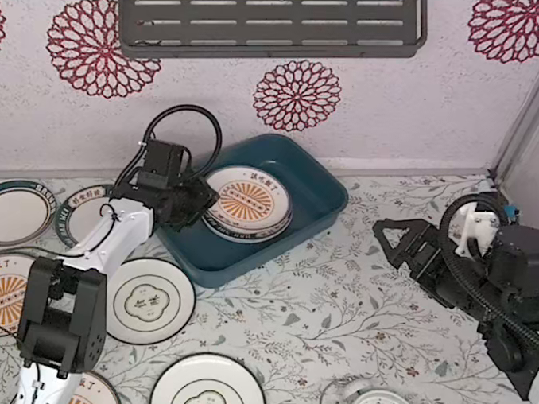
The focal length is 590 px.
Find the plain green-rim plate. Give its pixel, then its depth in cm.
(5, 211), 117.8 cm
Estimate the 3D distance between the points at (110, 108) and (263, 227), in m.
0.382
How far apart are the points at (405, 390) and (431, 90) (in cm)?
57.8
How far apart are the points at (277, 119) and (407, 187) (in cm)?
30.6
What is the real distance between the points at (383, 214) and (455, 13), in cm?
38.7
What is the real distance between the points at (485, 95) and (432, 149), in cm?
15.7
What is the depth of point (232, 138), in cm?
125.9
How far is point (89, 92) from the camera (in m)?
1.139
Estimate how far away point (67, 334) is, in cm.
70.1
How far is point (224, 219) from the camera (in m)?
1.110
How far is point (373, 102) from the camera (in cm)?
116.8
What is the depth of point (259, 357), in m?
0.974
